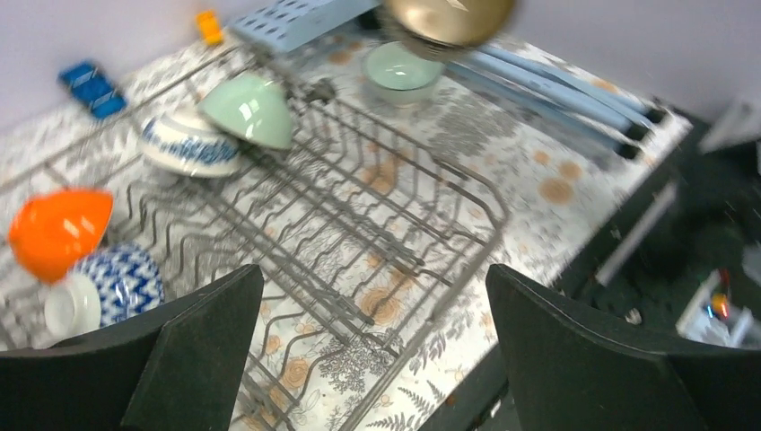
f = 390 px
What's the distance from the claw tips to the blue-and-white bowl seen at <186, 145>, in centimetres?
36.7 centimetres
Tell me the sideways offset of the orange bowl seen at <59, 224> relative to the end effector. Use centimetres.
left by 32.5 centimetres
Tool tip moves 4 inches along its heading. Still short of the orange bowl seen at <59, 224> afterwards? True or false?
true
